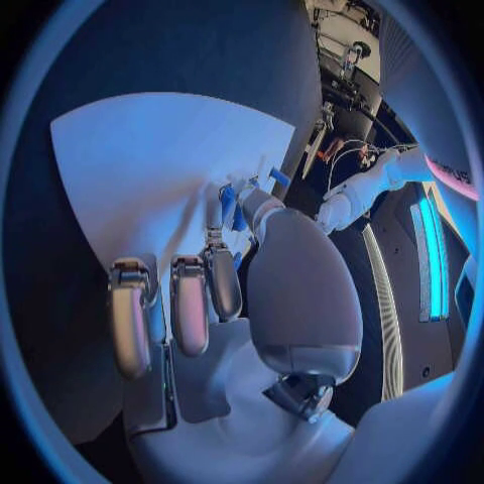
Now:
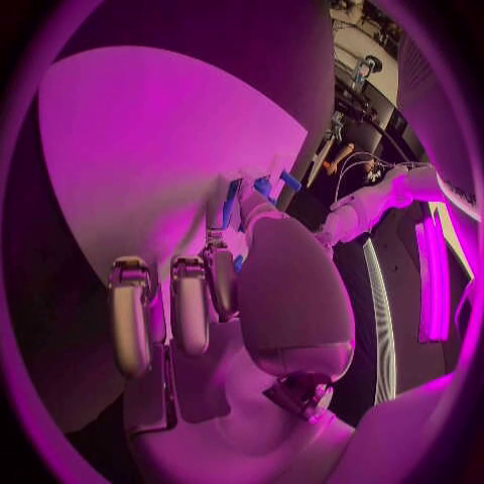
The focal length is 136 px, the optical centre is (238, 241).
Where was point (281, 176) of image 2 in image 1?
[271, 174]
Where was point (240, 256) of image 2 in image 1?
[238, 253]
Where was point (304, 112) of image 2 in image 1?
[289, 111]
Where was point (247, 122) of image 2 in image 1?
[233, 134]
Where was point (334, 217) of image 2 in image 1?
[327, 206]
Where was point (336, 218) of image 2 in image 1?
[329, 207]
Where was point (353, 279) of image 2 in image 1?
[353, 266]
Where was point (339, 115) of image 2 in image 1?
[329, 105]
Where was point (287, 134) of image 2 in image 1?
[274, 135]
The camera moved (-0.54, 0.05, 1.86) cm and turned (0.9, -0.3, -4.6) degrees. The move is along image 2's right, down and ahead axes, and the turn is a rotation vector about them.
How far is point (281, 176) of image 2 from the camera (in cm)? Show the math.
Same point in image 1: (271, 174)
Lens distortion: too large to triangulate
Depth by eye ~ 24.8 cm
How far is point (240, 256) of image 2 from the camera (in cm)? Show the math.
Same point in image 1: (238, 253)
Lens distortion: small
Without the rotation = (238, 253) rotated by (-0.9, 0.3, 4.6) degrees = (238, 255)
Parallax in x = 238 - 240 = -2 px, too small to triangulate
Depth by eye ~ 37.8 cm
